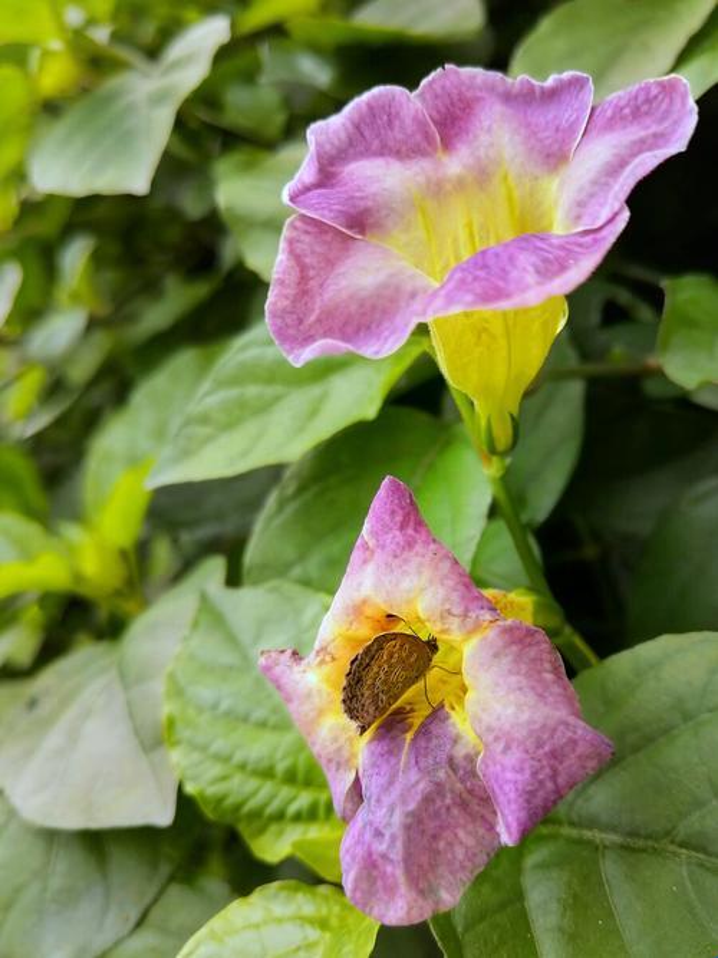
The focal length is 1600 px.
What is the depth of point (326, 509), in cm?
23.2
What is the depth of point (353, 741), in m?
0.182
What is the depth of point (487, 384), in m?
0.196
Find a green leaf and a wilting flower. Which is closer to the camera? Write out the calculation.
Green leaf: pixel (249, 726), depth ≈ 21.5 cm
Wilting flower: pixel (438, 724), depth ≈ 17.7 cm
Compare the depths: 17.7 < 21.5
Closer to the camera: wilting flower
